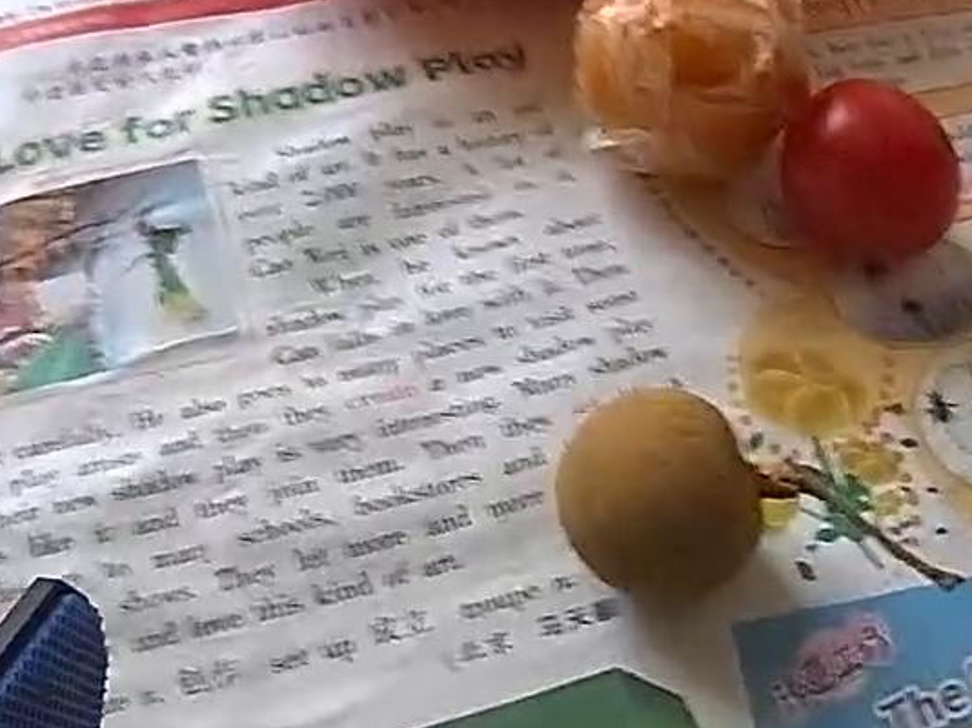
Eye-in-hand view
- I'm trying to tell which is farther from the camera, the red tomato located at (861,162) or the small brown round fruit located at (658,499).
- the red tomato
- Would a 4 centimeters slot accommodate the small brown round fruit located at (658,499) widthwise? (yes/no)
- yes
- How far off is the red tomato located at (861,162) from the small brown round fruit located at (658,499)?
- 6.7 centimeters
